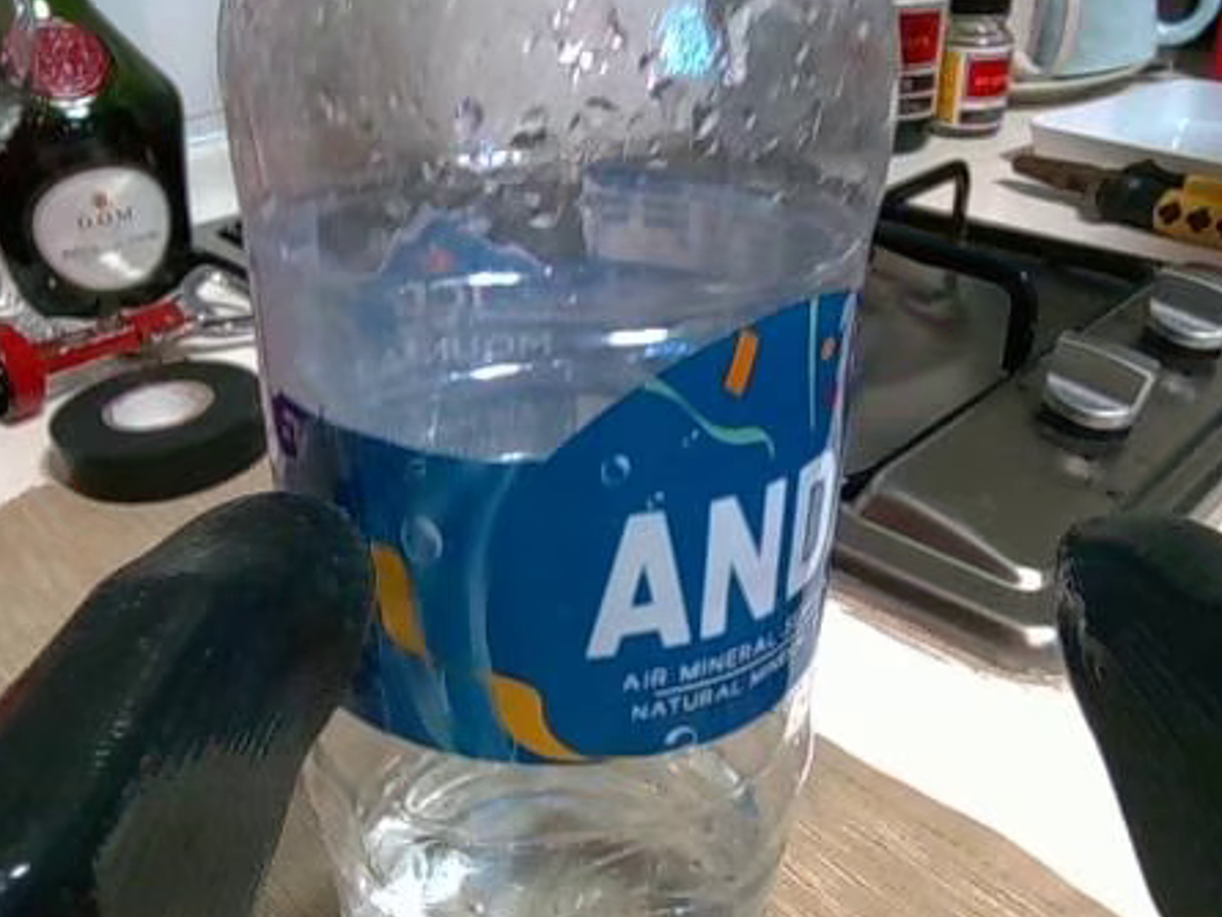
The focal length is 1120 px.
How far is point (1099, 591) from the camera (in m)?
0.090
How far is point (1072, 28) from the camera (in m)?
0.788
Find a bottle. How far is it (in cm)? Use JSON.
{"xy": [561, 418], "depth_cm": 9.8}
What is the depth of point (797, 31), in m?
0.098
